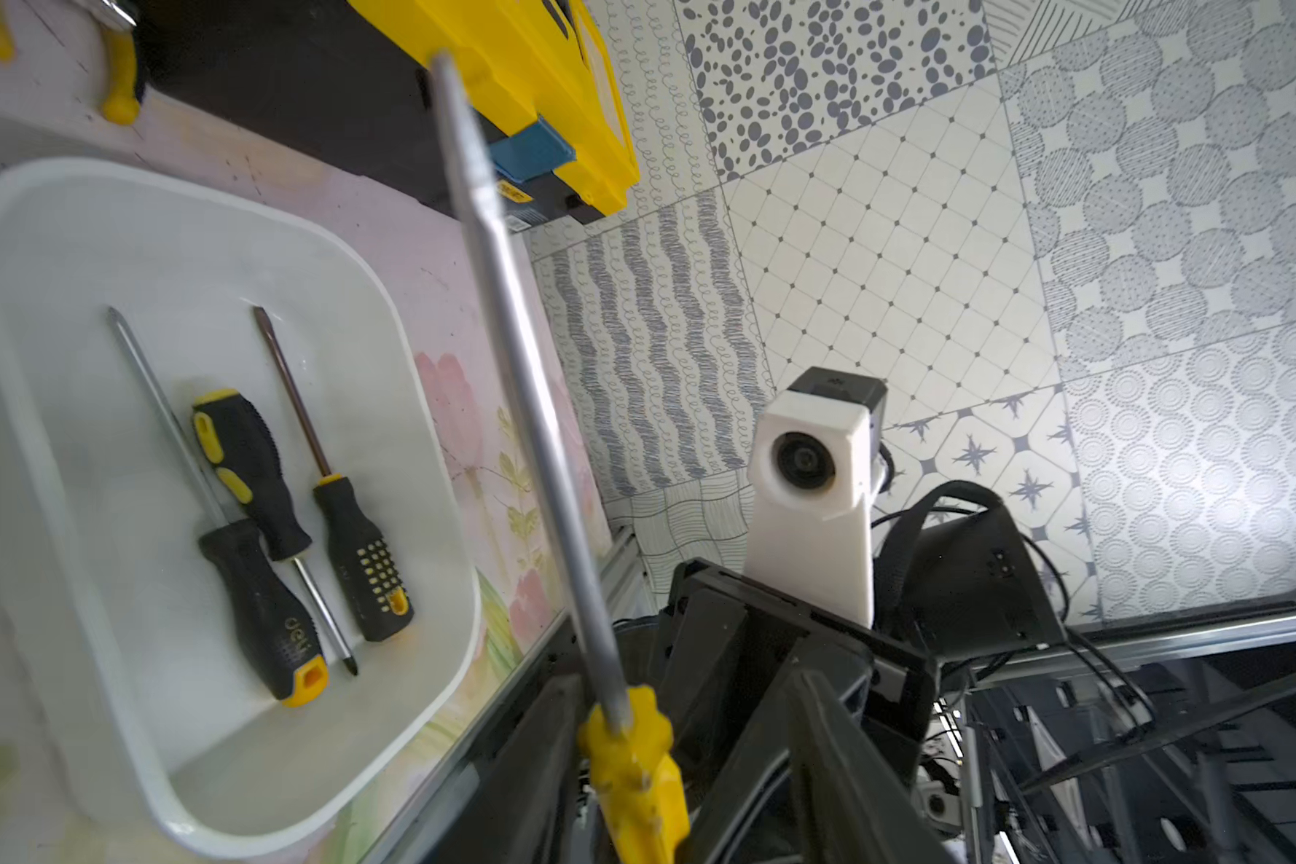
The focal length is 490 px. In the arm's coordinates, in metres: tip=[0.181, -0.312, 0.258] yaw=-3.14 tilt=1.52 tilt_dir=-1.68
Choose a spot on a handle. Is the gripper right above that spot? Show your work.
Handle: at (230, 429)
Where the gripper would land: (662, 708)
Error right in the image ≈ -0.051 m
Error up in the image ≈ 0.140 m
Image right, in the arm's axes = (cos(yaw), sin(yaw)) = (cos(-3.14), sin(-3.14)) = (-1.000, -0.002)
Image up, in the arm's axes = (-sin(yaw), cos(yaw)) = (0.002, -1.000)
Move = error right * image right + error up * image up = -0.051 * (-1.000, -0.002) + 0.140 * (0.002, -1.000) = (0.051, -0.140) m
Goal = tip + move = (0.181, -0.312) + (0.051, -0.140) = (0.232, -0.452) m
Distance to move = sqrt(0.051^2 + (-0.140)^2) = 0.149 m
Lined up (within 0.02 m)? 0.149 >= 0.02, so no
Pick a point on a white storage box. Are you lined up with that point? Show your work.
White storage box: at (186, 751)
Where the gripper would land: (662, 708)
Error right in the image ≈ 0.036 m, ignoring height (the point only appears left of the landing spot because of the viewpoint)
Error up in the image ≈ 0.049 m, ignoring height (the point only appears below the landing spot because of the viewpoint)
Image right, in the arm's axes = (cos(yaw), sin(yaw)) = (cos(-3.14), sin(-3.14)) = (-1.000, -0.002)
Image up, in the arm's axes = (-sin(yaw), cos(yaw)) = (0.002, -1.000)
Move = error right * image right + error up * image up = 0.036 * (-1.000, -0.002) + 0.049 * (0.002, -1.000) = (-0.036, -0.049) m
Goal = tip + move = (0.181, -0.312) + (-0.036, -0.049) = (0.145, -0.361) m
Distance to move = sqrt((-0.036)^2 + (-0.049)^2) = 0.061 m
Lined up (within 0.02 m)? 0.061 >= 0.02, so no
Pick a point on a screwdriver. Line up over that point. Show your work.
Screwdriver: at (356, 548)
Where the gripper would land: (662, 708)
Error right in the image ≈ 0.034 m, ignoring height (the point only appears left of the landing spot because of the viewpoint)
Error up in the image ≈ 0.147 m
Image right, in the arm's axes = (cos(yaw), sin(yaw)) = (cos(-3.14), sin(-3.14)) = (-1.000, -0.002)
Image up, in the arm's axes = (-sin(yaw), cos(yaw)) = (0.002, -1.000)
Move = error right * image right + error up * image up = 0.034 * (-1.000, -0.002) + 0.147 * (0.002, -1.000) = (-0.034, -0.147) m
Goal = tip + move = (0.181, -0.312) + (-0.034, -0.147) = (0.147, -0.459) m
Distance to move = sqrt((-0.034)^2 + (-0.147)^2) = 0.151 m
Lined up already (within 0.02 m)? 0.151 >= 0.02, so no
